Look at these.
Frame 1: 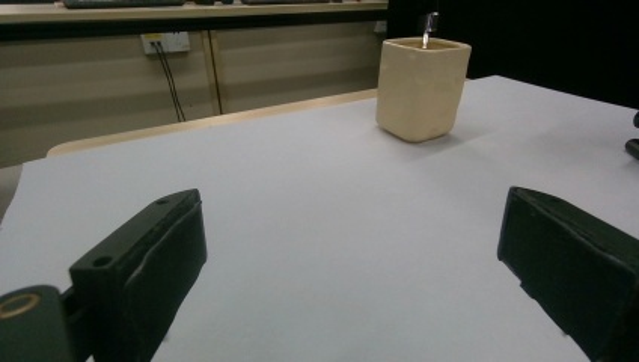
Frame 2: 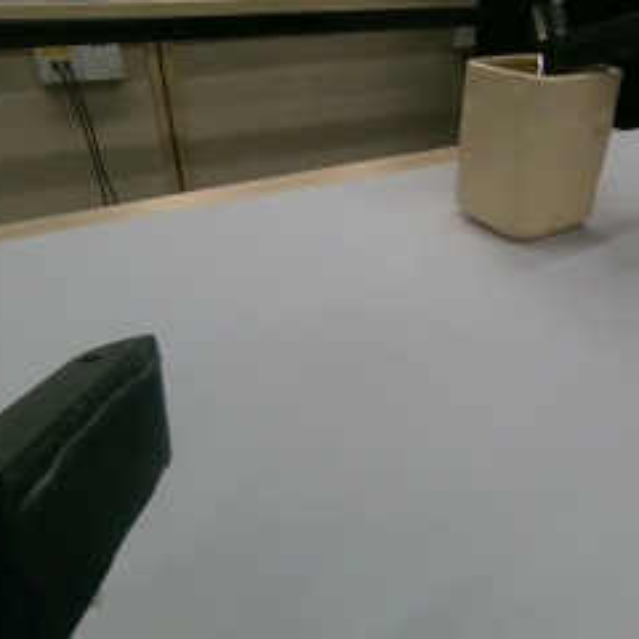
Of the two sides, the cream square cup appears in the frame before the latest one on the right.
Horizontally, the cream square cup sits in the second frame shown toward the right.
